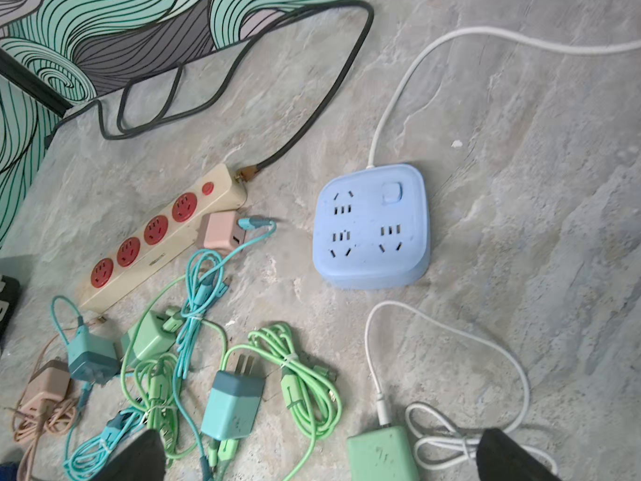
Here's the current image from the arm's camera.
How far must I translate sideways so my jaws align with the blue socket block at column 373, row 223?
=> Should be 48 mm to the right.
How far must I translate sideways so my jaws align with the green adapter at column 385, row 471?
=> Should be 46 mm to the right.
In the wrist camera, up or down from the end effector centerline, how far is the green adapter at column 385, row 471?
=> Roughly 117 mm down.
In the direction the gripper is pointing, how far off is the green adapter at column 385, row 471?
=> Something like 68 mm.
